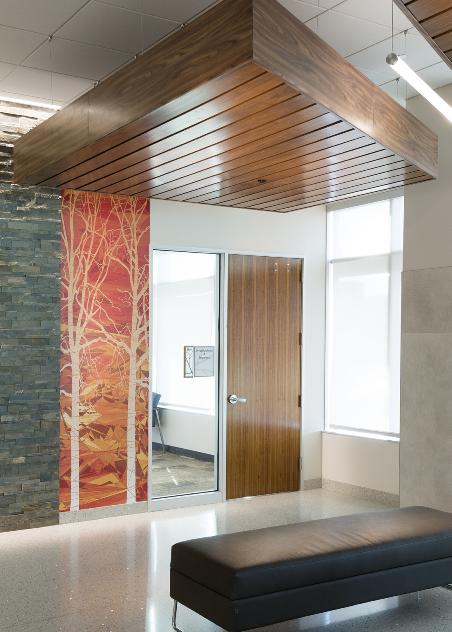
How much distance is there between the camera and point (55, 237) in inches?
218

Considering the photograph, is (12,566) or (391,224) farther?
(391,224)

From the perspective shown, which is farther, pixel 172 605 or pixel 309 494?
pixel 309 494

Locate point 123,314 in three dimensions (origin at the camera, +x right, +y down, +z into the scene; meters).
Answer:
(-1.00, -0.02, 5.87)

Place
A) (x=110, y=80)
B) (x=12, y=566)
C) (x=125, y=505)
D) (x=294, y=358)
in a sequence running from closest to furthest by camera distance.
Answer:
(x=110, y=80) → (x=12, y=566) → (x=125, y=505) → (x=294, y=358)

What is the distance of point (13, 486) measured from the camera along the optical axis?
5254 millimetres

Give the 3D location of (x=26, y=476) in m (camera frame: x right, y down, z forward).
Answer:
(-1.77, 1.42, 5.32)

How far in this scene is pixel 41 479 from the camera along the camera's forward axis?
17.7ft

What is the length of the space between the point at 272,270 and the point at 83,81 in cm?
288

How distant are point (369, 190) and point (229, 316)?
2.09 meters

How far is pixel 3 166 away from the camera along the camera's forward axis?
5.29m

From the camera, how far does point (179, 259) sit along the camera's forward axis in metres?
6.22

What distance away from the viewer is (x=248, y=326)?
6566 millimetres

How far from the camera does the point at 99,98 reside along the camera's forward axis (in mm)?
3758

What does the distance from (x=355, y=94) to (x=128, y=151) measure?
1.48 metres

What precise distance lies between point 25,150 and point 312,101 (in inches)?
103

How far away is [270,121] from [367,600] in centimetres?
269

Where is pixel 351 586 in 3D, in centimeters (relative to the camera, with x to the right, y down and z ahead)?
(68, 146, 324)

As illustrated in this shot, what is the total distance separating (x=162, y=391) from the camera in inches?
241

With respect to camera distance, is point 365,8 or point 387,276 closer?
point 365,8

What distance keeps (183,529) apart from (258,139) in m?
3.48

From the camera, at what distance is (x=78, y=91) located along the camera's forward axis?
16.8 feet

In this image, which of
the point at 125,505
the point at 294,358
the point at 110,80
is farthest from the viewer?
the point at 294,358
